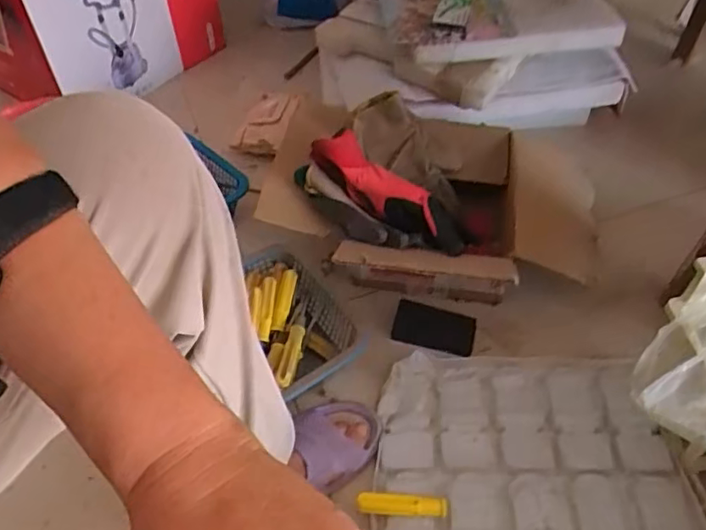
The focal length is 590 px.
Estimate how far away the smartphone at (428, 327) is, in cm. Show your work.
Edge pixels: (393, 319), (474, 340)
True size across the view ≈ 11.7 cm
Size in pixels = sqrt((474 - 393)^2 + (340 - 319)^2) = 84 px
Distance = focal length * true size / size in pixels = 590 * 11.7 / 84 = 82.2 cm
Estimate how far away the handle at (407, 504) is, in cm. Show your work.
Edge pixels: (356, 502), (447, 507)
True size across the view ≈ 10.0 cm
Size in pixels = sqrt((447 - 356)^2 + (507 - 502)^2) = 91 px
Distance = focal length * true size / size in pixels = 590 * 10.0 / 91 = 64.8 cm
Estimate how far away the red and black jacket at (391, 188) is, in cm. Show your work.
Edge pixels: (318, 139), (461, 253)
True size across the view ≈ 24.5 cm
Size in pixels = sqrt((461 - 318)^2 + (253 - 139)^2) = 183 px
Distance = focal length * true size / size in pixels = 590 * 24.5 / 183 = 79.0 cm
